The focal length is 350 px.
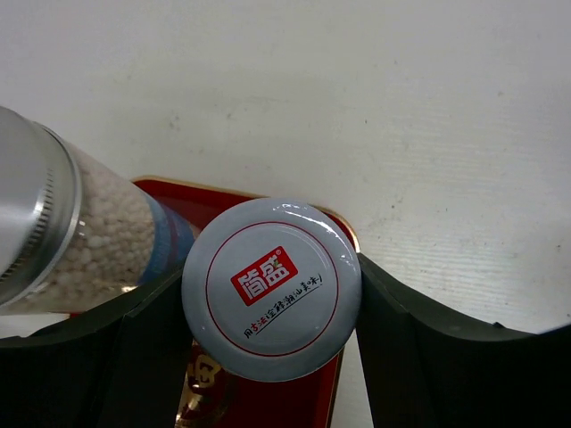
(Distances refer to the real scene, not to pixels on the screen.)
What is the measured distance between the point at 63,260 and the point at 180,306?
1.46 inches

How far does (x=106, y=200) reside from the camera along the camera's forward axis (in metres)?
0.112

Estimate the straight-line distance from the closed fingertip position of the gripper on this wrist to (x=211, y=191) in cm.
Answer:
10.0

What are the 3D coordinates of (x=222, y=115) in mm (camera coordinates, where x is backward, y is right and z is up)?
(-267, -49, 77)

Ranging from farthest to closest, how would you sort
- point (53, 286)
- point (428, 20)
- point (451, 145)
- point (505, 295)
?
1. point (428, 20)
2. point (451, 145)
3. point (505, 295)
4. point (53, 286)

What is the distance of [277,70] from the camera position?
27.3 cm

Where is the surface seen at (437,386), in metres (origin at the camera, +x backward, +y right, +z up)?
(-0.062, 0.027, -0.030)

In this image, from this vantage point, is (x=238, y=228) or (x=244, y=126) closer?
(x=238, y=228)

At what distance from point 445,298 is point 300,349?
141 millimetres

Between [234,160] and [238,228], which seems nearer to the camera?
[238,228]

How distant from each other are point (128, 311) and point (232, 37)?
0.263m

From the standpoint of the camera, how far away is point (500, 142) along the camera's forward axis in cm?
24.2

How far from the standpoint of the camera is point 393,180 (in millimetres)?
241

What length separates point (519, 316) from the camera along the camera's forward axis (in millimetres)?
211

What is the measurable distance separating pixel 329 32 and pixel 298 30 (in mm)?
25

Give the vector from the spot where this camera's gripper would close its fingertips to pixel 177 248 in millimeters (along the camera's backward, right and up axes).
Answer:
(-16, -46, 5)

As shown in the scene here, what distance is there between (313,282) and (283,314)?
14mm

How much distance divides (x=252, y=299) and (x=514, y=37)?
286 mm

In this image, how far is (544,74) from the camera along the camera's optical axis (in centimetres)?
25.2

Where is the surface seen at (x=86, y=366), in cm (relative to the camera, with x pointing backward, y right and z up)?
(-6.2, -3.6, -2.7)

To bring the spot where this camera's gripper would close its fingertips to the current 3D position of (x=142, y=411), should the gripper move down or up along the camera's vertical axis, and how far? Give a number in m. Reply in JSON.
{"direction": "down", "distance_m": 0.029}

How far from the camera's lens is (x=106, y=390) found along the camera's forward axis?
0.069 m

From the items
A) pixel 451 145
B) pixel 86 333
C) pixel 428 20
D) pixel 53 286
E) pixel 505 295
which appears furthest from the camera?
pixel 428 20

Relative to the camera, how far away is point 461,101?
0.252 metres

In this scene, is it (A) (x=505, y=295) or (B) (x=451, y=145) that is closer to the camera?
(A) (x=505, y=295)

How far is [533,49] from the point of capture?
0.258 metres

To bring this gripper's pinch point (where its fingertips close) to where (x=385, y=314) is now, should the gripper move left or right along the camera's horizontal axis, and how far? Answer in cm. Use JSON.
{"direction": "right", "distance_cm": 3.1}
